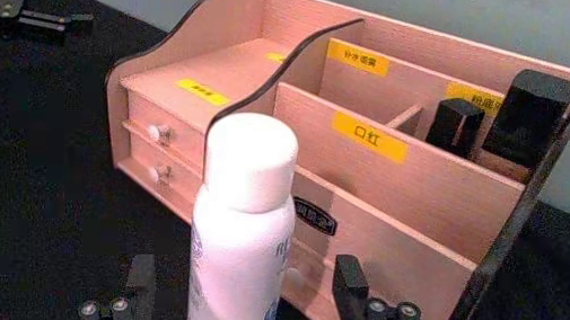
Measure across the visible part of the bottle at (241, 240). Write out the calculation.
True size ≈ 4.0 cm
Endpoints: (192, 237), (289, 243)
Size in the image = √((289 − 192)² + (243 − 237)²) = 97 px
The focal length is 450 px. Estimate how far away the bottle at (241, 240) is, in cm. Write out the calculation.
Distance = focal length × true size ÷ size in the image = 450 × 4.0 ÷ 97 = 18.6 cm
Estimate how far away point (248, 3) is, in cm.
42.1
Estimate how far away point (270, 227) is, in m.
0.173
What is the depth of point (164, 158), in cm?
34.7
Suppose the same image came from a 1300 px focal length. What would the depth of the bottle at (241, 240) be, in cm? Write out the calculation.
Distance = focal length × true size ÷ size in the image = 1300 × 4.0 ÷ 97 = 53.6 cm
